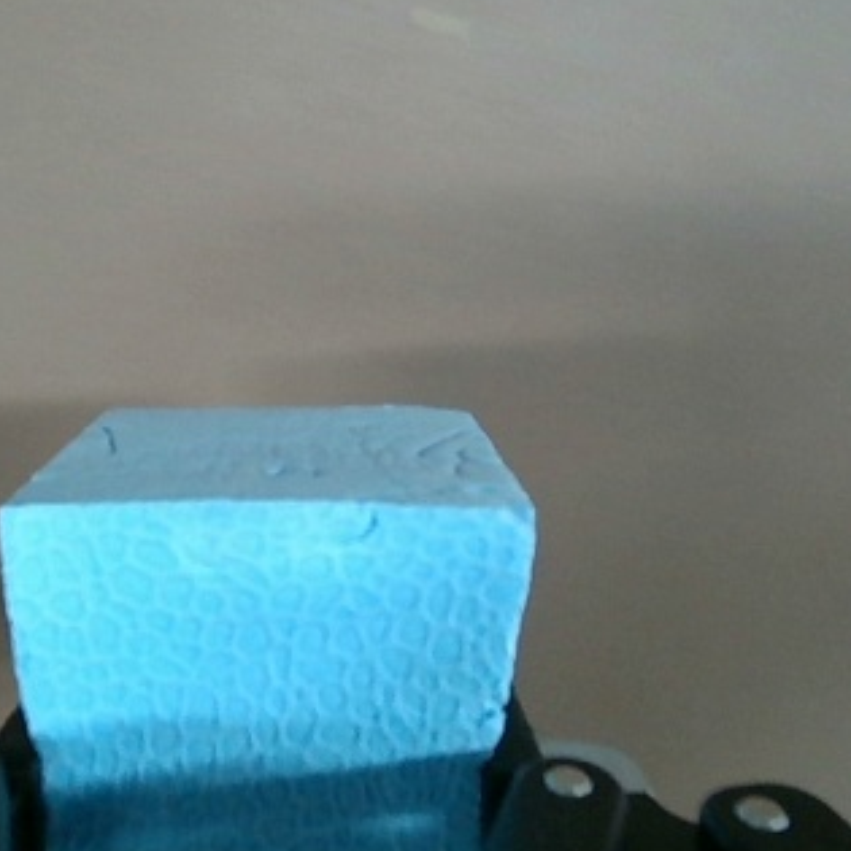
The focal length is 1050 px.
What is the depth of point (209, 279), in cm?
26.3
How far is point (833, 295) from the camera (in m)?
0.316
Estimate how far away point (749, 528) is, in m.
0.320
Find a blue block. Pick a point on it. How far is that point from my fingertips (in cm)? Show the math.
Where the fingertips would meet: pixel (283, 726), depth ≈ 16.4 cm
Blue block: pixel (266, 603), depth ≈ 11.8 cm
Forward = object depth - fingertip depth = 11.8 - 16.4 = -4.6 cm
Right of the fingertips ≈ 0.1 cm
Down from the fingertips ≈ -3.1 cm
Straight-line distance = √(forward² + right² + down²) = √((-4.6)² + 0.1² + (-3.1)²) = 5.5 cm
